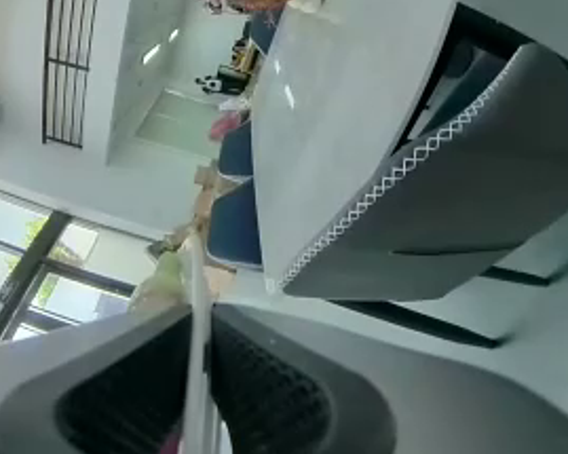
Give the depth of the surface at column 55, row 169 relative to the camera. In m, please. 4.414 m
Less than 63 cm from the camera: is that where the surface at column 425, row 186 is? yes
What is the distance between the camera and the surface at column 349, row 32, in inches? 22.2 in
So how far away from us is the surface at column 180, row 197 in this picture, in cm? 532.6 cm
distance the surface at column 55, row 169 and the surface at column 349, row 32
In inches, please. 217.1 in
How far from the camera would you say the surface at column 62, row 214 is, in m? 4.297 m
